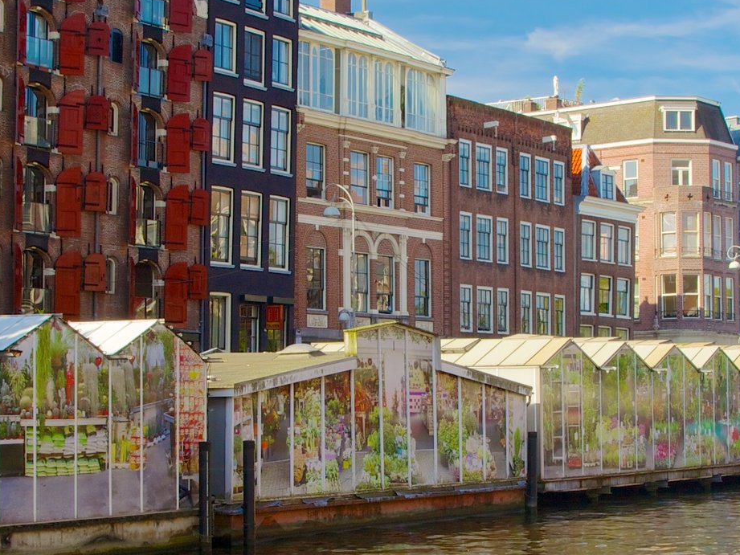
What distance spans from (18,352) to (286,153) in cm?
3576

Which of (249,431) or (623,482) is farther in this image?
(623,482)

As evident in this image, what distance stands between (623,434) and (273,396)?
1787 cm

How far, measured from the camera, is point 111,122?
62921mm

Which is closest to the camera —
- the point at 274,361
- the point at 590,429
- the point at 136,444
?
the point at 136,444

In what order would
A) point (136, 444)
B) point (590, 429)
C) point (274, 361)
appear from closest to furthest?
1. point (136, 444)
2. point (274, 361)
3. point (590, 429)

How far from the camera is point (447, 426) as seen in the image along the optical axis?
51.1 meters

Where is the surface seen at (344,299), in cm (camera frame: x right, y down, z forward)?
(-107, 93, 7547)

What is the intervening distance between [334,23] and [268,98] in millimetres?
8004

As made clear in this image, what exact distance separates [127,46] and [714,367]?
23.8m

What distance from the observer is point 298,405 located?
45.6 meters

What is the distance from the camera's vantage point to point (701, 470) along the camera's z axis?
6359 cm

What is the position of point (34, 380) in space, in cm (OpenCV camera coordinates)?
(-703, 216, 3824)

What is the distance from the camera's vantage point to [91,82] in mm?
63035

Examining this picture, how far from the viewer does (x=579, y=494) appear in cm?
5804

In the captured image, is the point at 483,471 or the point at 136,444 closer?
the point at 136,444

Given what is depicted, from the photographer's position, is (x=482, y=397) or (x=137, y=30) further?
(x=137, y=30)

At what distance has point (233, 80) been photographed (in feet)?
229

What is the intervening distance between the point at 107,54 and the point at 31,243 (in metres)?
7.46

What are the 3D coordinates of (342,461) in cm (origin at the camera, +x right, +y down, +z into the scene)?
(-71, 476, 4737)

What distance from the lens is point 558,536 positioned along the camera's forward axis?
46.6m

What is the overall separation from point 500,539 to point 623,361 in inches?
602

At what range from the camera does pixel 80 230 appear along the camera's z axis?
203ft
